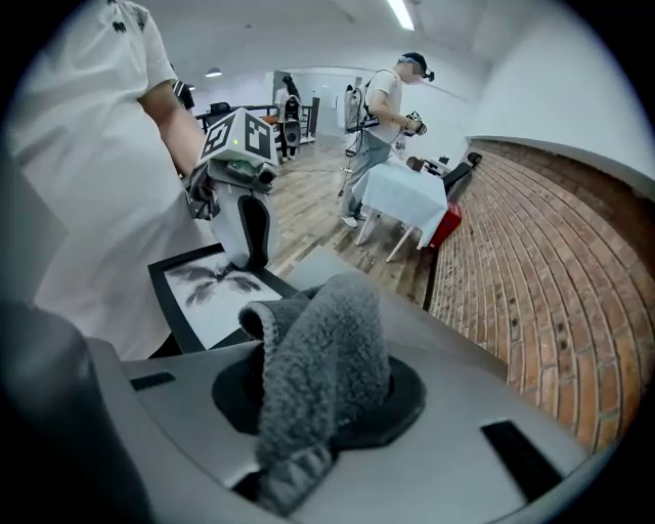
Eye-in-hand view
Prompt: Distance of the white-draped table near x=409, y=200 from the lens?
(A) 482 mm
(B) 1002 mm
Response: (B) 1002 mm

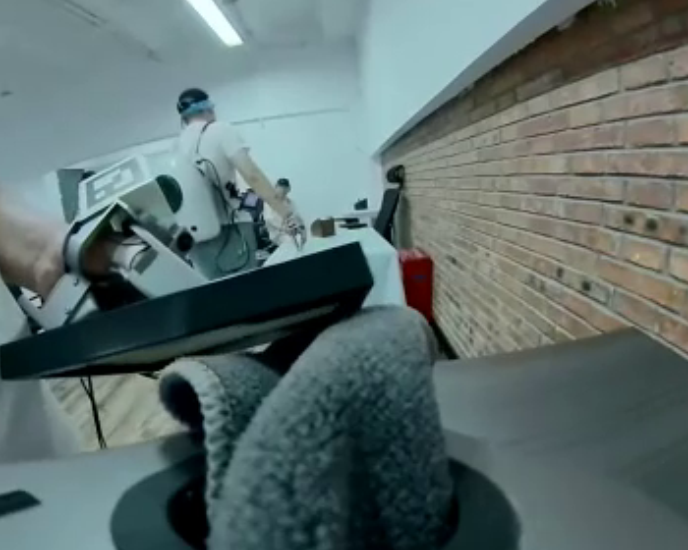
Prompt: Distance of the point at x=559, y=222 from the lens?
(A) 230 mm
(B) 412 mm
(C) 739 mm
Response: (C) 739 mm

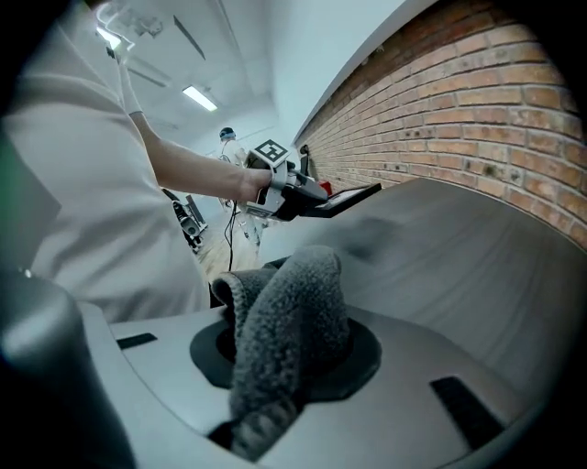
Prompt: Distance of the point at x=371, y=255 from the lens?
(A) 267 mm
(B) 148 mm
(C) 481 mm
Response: (A) 267 mm

